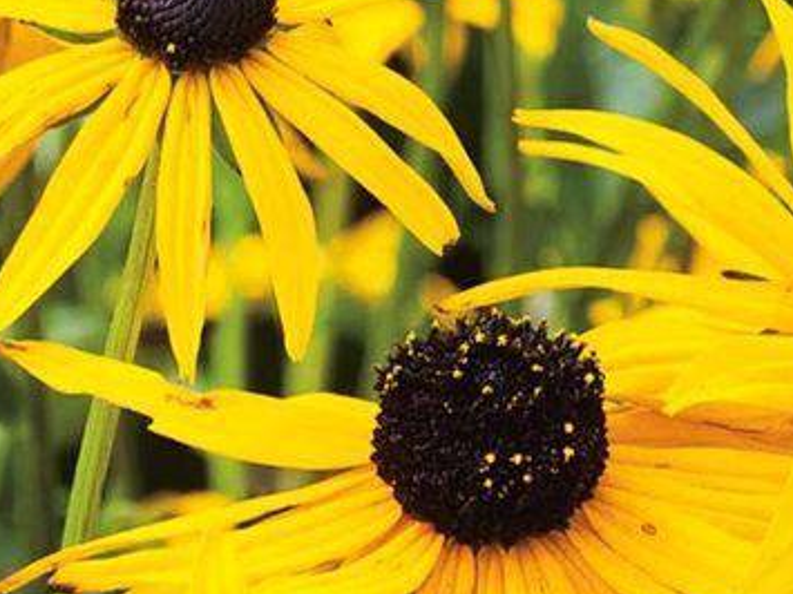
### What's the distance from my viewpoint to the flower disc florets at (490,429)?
around 12.9 inches

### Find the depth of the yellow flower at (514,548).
around 13.0 inches

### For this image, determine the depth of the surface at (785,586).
around 12.3 inches

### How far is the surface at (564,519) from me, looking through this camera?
around 13.0 inches

